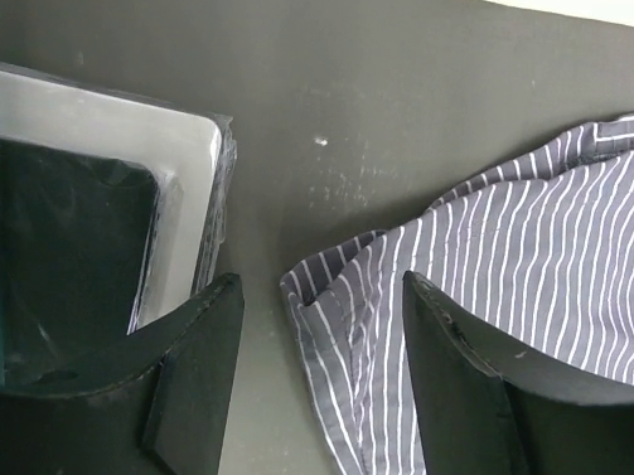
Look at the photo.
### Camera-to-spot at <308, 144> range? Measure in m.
0.146 m.

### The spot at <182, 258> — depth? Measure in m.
0.137 m.

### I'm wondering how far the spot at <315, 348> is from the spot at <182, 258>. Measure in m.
0.056 m.

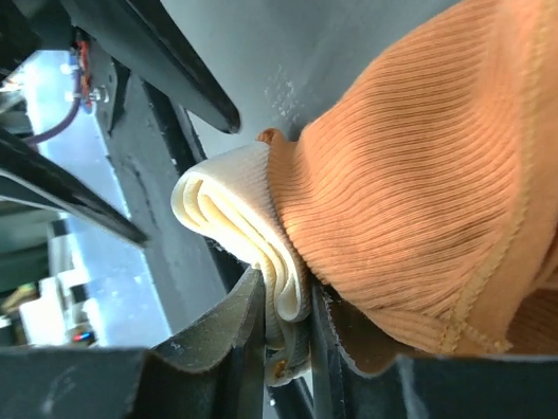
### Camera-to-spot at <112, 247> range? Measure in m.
0.443 m.

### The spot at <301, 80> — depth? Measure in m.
0.143 m.

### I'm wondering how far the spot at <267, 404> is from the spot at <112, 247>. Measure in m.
0.287 m.

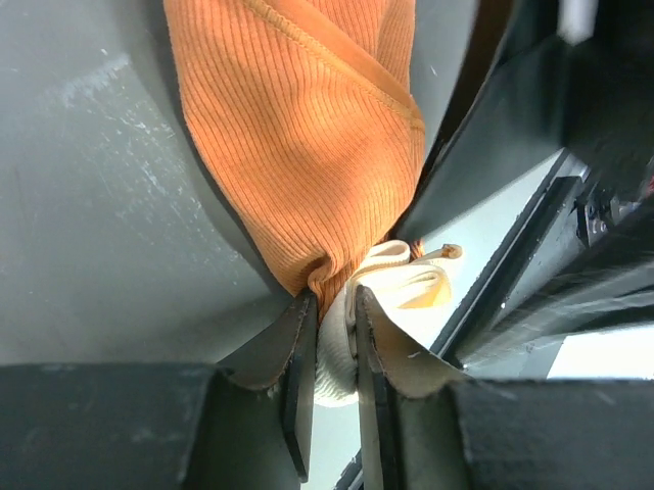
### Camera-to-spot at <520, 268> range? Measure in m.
0.285 m.

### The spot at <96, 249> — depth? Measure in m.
0.103 m.

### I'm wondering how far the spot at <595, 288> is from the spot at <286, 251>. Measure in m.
0.086 m.

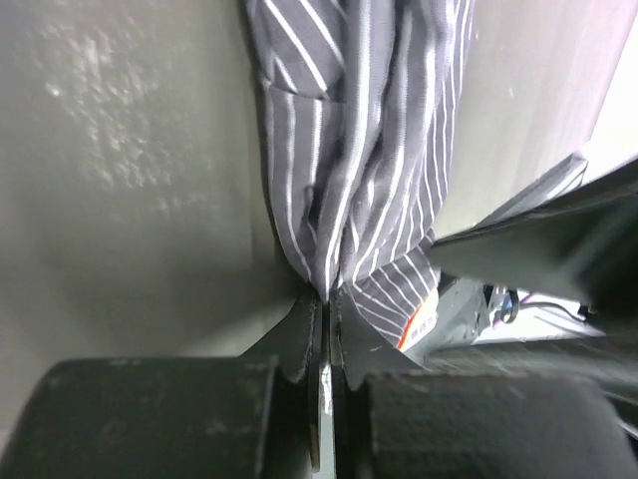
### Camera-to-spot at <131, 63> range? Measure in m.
0.077 m.

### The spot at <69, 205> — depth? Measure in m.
0.077 m.

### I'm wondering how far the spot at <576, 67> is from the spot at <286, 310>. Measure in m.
0.377 m.

